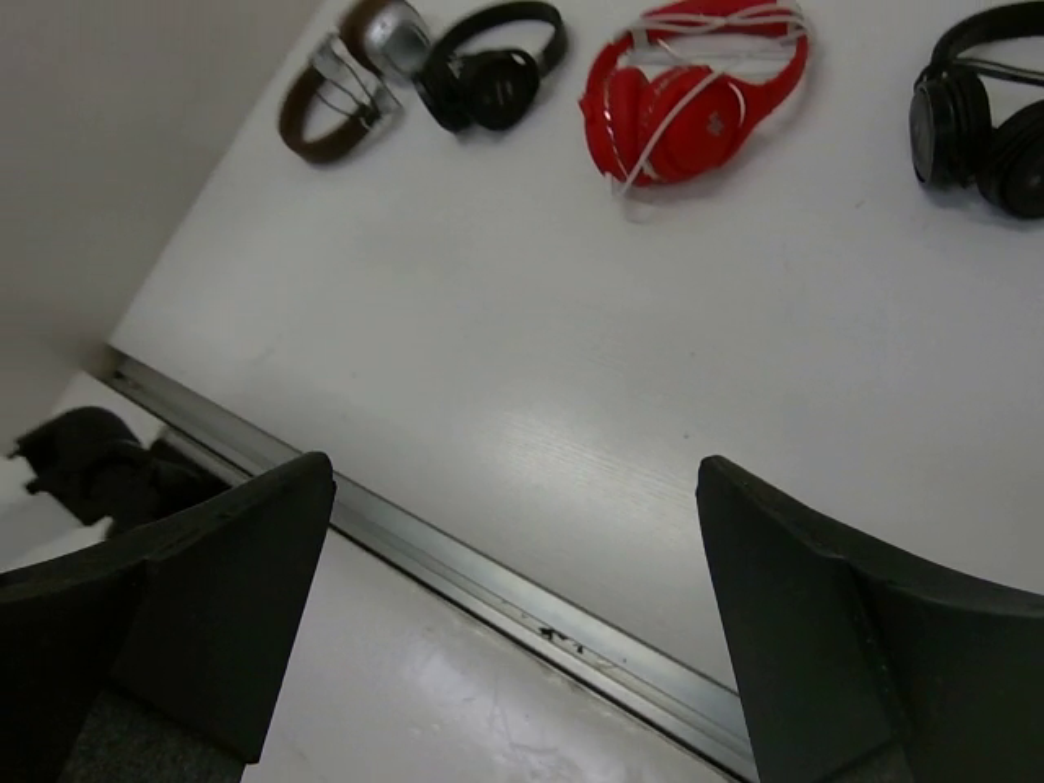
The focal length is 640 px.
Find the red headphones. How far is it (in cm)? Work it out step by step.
Pixel: (632, 113)
Edges: (580, 101), (799, 79)
Apparent size = √((799 - 580)² + (101 - 79)²) = 220 px
True size ≈ 16.7 cm
Distance from the camera = focal length · true size / apparent size = 640 · 16.7 / 220 = 48.6 cm
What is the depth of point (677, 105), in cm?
45.8
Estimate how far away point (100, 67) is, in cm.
67.4
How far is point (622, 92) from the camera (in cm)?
48.2
